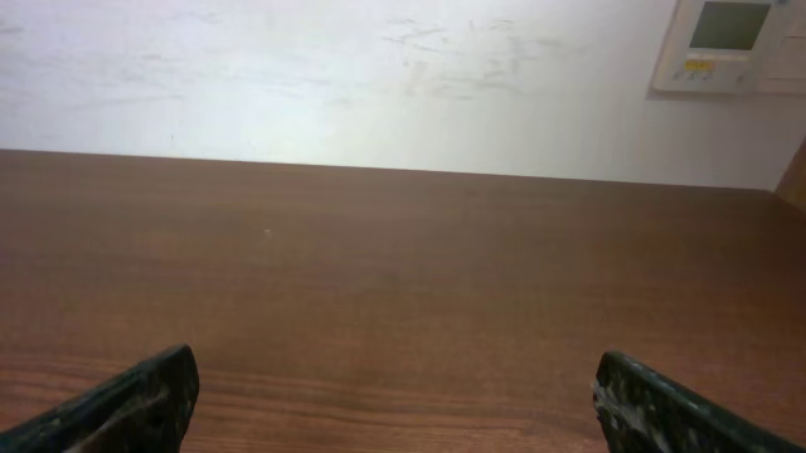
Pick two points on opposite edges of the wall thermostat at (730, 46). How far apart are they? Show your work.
True size ≈ 14.1 cm
Edge pixels: (664, 46), (777, 46)
Apparent size = 777 − 664 = 113 px
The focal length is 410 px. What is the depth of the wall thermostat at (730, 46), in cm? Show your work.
Depth = focal length × true size ÷ apparent size = 410 × 14.1 ÷ 113 = 51.2 cm
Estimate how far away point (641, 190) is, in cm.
60.5
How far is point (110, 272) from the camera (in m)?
0.38
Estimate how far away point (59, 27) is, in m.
0.54
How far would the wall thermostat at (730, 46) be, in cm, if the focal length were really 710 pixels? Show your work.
Depth = focal length × true size ÷ apparent size = 710 × 14.1 ÷ 113 = 88.6 cm
